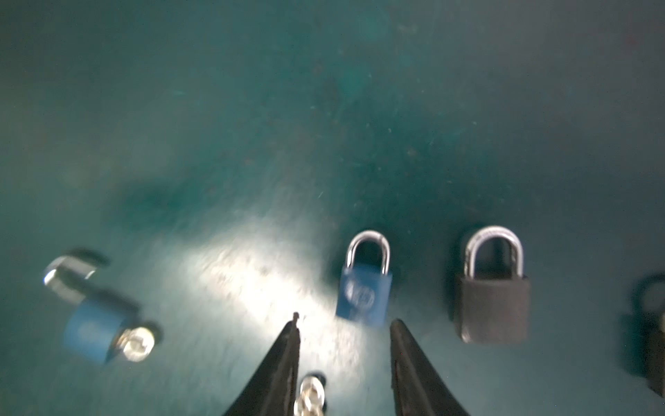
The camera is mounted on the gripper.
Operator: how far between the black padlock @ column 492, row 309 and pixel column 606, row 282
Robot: About 0.063 m
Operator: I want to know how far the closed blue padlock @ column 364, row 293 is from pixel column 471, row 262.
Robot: About 0.052 m
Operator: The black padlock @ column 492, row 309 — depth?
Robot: About 0.109 m
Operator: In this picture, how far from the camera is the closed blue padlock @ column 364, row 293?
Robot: About 0.112 m
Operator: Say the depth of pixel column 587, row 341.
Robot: About 0.119 m
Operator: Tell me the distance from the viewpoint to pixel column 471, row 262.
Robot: About 0.110 m
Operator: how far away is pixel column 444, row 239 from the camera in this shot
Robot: About 0.119 m
